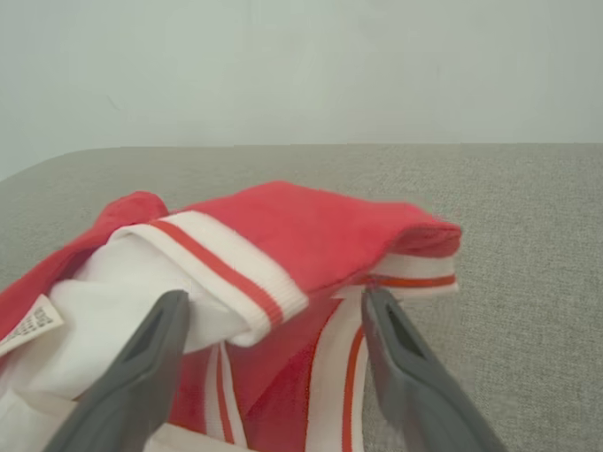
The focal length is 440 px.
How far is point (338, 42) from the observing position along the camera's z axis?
1.845 feet

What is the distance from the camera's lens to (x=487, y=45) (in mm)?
495

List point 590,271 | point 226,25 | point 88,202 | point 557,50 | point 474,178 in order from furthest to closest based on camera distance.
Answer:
1. point 226,25
2. point 557,50
3. point 88,202
4. point 474,178
5. point 590,271

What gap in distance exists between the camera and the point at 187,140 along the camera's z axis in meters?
0.742

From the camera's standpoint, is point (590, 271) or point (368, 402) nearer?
point (368, 402)

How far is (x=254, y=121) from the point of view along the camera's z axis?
668 millimetres

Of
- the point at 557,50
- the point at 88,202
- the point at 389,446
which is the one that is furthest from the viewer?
the point at 557,50

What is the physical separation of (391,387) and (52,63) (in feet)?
2.974

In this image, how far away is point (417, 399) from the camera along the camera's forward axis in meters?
0.074

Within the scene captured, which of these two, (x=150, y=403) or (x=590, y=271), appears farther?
(x=590, y=271)

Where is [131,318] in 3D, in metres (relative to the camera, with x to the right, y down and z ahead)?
(-0.051, 0.028, 0.126)

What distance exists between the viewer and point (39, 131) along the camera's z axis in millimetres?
905

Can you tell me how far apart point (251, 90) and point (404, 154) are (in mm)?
332

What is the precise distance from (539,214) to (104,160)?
0.488 meters

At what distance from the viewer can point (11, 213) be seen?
0.445m

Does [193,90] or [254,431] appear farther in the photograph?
[193,90]

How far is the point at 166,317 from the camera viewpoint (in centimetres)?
9.5

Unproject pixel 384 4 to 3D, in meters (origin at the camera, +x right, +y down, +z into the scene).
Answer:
(0.093, -0.246, 0.522)

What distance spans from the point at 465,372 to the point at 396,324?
9.6cm

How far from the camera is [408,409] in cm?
7.5

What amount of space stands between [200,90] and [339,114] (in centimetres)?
22.5

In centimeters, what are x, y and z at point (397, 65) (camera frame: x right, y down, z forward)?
(11.4, -18.9, 54.6)

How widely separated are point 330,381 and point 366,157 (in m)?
0.259
